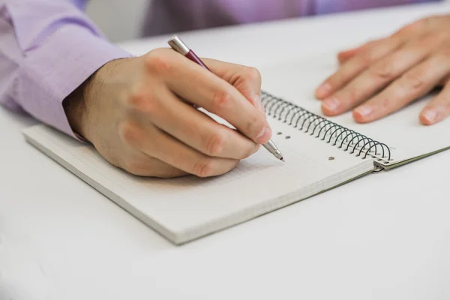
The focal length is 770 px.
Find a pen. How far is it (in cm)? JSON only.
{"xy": [195, 58], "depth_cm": 50.6}
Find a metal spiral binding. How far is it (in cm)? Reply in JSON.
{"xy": [324, 129], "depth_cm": 57.8}
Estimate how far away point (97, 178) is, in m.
0.524
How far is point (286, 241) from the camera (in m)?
0.463
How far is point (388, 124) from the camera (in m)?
0.598
